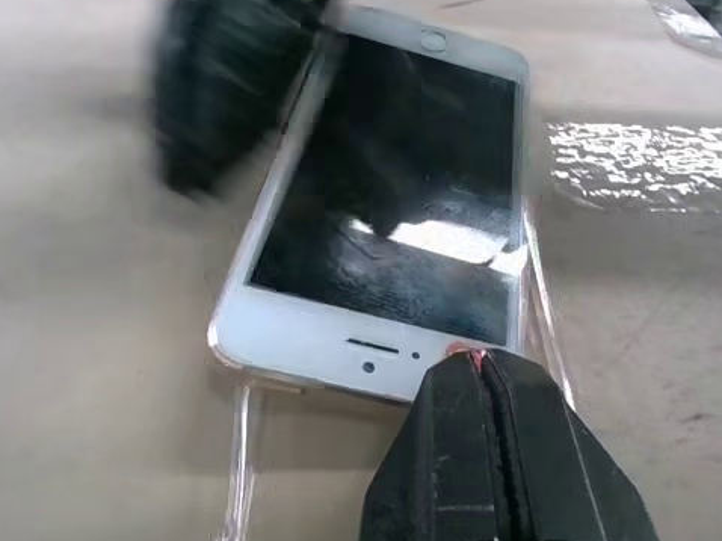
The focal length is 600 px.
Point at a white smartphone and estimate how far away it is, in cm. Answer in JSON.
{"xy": [382, 256], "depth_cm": 12.1}
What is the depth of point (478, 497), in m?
0.06
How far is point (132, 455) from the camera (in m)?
0.10
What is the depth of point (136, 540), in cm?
9.3
